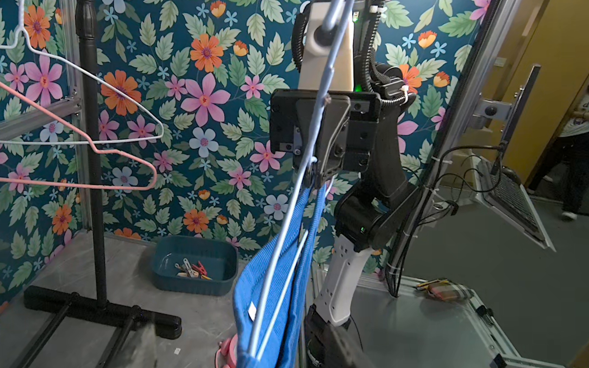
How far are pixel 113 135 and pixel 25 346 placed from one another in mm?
561

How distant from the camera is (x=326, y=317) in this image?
0.700m

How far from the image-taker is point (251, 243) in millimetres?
1051

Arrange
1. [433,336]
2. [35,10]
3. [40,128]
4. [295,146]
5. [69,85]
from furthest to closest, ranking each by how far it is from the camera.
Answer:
[433,336]
[69,85]
[40,128]
[35,10]
[295,146]

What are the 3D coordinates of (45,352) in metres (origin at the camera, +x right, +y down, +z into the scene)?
(-0.540, 0.345, 0.584)

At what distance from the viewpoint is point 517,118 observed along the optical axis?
28.04 inches

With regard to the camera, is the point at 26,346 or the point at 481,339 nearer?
the point at 26,346

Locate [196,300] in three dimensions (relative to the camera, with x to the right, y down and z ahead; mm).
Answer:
(-277, 303, 816)

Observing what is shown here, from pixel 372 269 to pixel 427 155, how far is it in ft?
1.374

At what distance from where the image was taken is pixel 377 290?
1058 mm

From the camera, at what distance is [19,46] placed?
581mm

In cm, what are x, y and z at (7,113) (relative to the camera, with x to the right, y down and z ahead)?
(-64.9, -14.9, 57.7)

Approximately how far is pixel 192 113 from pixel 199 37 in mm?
200

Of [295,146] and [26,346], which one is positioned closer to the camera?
[295,146]

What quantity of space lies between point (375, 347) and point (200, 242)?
56.6 centimetres

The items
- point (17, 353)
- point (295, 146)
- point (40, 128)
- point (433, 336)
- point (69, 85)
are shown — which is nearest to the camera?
point (295, 146)

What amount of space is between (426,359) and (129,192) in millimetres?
991

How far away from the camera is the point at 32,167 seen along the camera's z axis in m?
0.676

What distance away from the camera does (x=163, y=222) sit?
3.323ft

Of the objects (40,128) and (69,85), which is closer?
(40,128)

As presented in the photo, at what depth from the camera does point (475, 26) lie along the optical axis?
787mm

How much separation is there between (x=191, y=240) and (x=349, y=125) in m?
0.776

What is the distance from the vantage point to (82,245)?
2.877ft
